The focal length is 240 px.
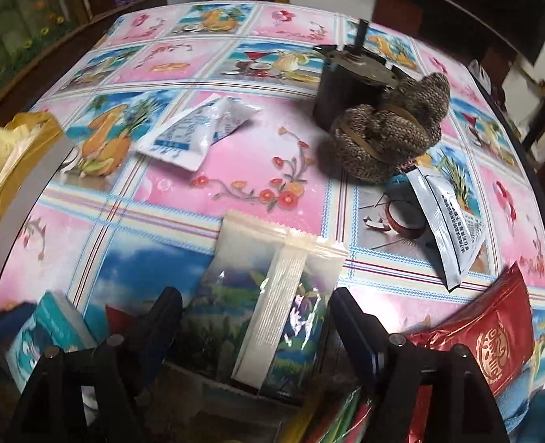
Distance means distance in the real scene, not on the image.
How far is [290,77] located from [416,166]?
0.156m

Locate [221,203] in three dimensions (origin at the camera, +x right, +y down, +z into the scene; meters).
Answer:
(-0.031, -0.011, 0.145)

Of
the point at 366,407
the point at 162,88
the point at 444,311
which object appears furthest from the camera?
the point at 162,88

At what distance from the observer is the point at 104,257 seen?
12.4 centimetres

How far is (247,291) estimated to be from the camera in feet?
0.366

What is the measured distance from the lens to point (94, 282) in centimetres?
11.6

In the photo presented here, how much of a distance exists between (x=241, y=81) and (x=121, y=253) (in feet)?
0.616

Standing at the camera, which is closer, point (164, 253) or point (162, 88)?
point (164, 253)

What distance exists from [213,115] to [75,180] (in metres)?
0.129

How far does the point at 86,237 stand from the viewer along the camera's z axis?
129 millimetres

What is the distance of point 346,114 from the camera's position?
0.134 m

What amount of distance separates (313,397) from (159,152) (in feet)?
0.552

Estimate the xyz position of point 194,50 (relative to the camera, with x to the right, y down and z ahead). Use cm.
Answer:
(-9.9, -22.7, 25.3)

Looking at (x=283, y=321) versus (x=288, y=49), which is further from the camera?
(x=288, y=49)

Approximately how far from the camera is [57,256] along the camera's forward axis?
4.73 inches

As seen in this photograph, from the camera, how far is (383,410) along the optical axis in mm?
46

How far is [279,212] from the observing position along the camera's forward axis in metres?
0.144

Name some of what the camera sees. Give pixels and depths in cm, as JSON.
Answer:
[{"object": "snack packet", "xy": [271, 299], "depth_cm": 10.9}]
